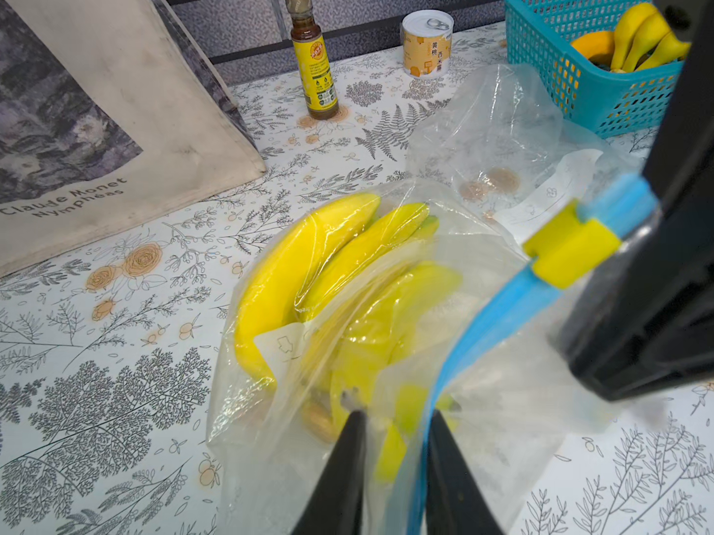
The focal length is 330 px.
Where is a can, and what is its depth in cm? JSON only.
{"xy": [425, 25], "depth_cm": 47.9}
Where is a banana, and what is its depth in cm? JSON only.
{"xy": [641, 11], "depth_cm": 40.8}
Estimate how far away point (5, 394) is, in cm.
28.5
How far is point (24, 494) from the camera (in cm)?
24.4
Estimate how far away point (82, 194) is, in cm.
32.0
